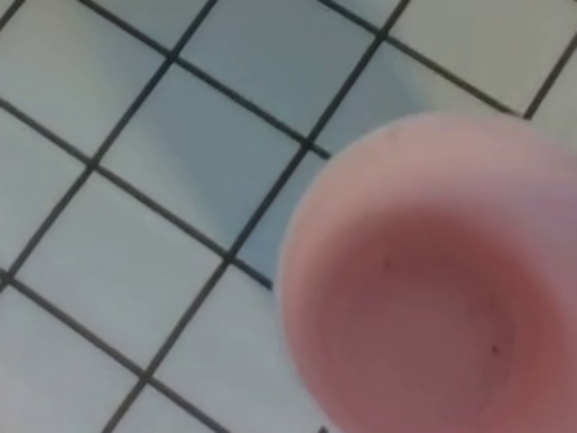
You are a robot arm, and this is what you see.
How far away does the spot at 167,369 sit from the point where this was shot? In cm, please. It's 35.1 centimeters away.
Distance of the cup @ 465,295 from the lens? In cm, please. The camera is 35.2 centimeters from the cup @ 465,295.
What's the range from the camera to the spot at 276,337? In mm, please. I'd say 352 millimeters.
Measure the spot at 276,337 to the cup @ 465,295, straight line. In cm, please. Around 5.9 centimeters.
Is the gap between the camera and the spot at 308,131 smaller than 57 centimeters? yes
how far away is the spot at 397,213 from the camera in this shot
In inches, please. 13.8 inches or so.
